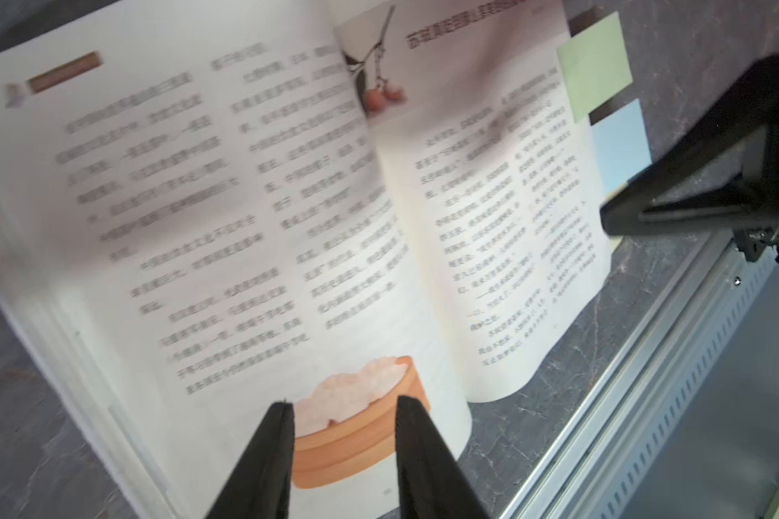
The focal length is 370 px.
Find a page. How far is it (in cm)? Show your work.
Pixel: (163, 139)
Opposite edges: (71, 333), (391, 202)
Size in pixels = sqrt((391 - 71)^2 + (333 - 202)^2) = 346 px
Real size: about 15.5 cm
Depth = focal length * real size / size in pixels = 370 * 15.5 / 346 = 16.6 cm
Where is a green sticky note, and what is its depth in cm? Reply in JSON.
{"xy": [593, 59], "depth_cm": 27.6}
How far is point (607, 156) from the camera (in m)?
0.29
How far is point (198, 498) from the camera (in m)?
0.19
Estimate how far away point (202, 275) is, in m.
0.17
